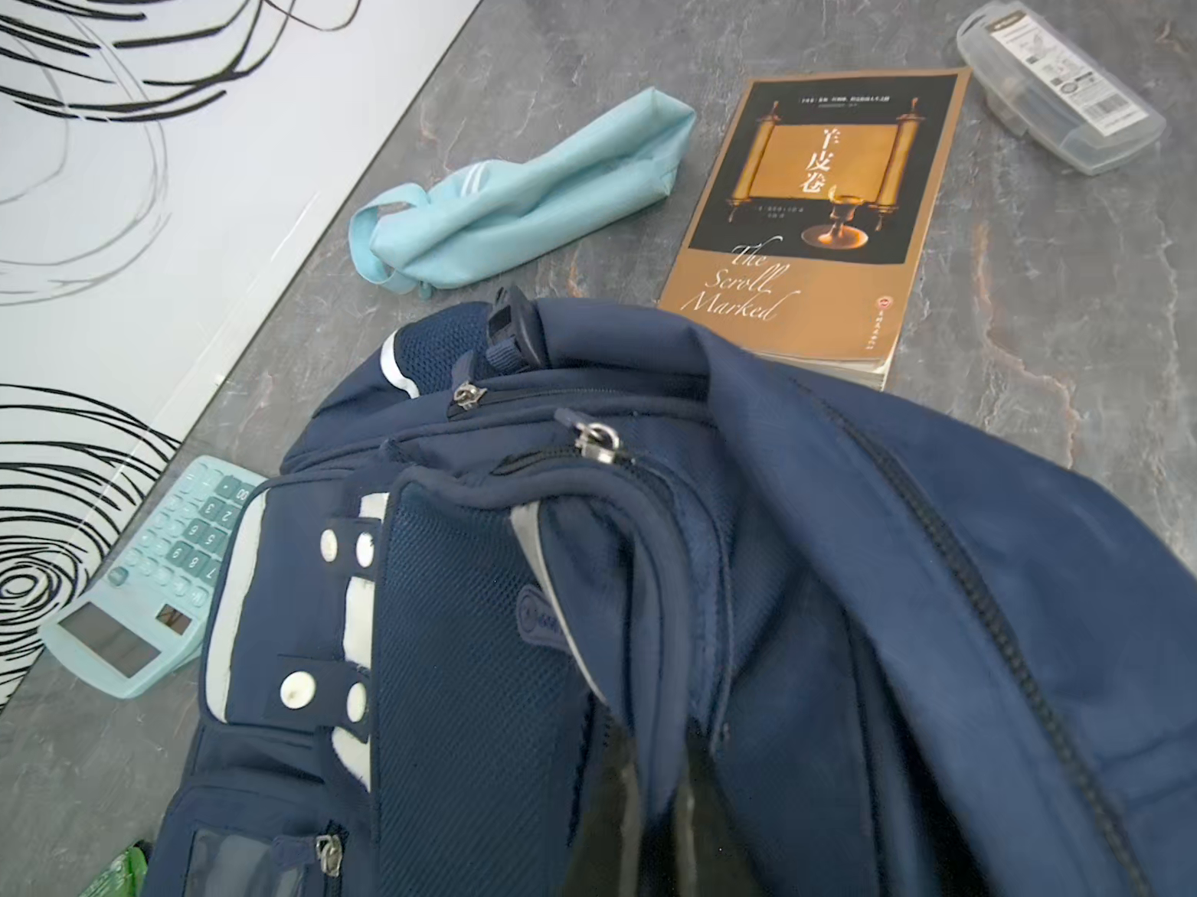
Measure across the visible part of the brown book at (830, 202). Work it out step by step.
Real size ≈ 14.8 cm
Opposite edges: (713, 168), (926, 230)
Apparent size = √((926 − 713)² + (230 − 168)²) = 222 px
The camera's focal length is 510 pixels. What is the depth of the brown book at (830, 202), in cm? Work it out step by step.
Distance from the camera = focal length × real size / apparent size = 510 × 14.8 / 222 = 34.0 cm
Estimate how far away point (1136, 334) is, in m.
0.259
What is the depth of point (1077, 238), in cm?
28.4
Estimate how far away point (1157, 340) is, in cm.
25.5
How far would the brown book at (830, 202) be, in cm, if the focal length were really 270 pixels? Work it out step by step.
Distance from the camera = focal length × real size / apparent size = 270 × 14.8 / 222 = 18.0 cm
